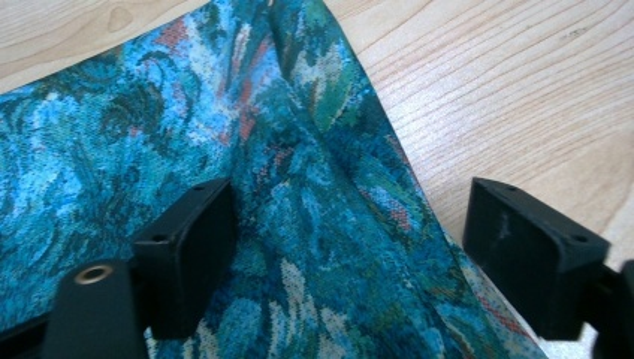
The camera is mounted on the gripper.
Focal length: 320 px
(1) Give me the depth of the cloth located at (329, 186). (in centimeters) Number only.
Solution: 7.6
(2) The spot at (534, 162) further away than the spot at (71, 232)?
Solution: Yes
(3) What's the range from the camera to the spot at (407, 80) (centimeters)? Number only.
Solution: 12.7
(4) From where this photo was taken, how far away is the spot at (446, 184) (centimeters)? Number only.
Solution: 11.1
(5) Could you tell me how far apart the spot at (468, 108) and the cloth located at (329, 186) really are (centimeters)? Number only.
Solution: 7.6
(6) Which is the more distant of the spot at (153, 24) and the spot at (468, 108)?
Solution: spot at (153, 24)
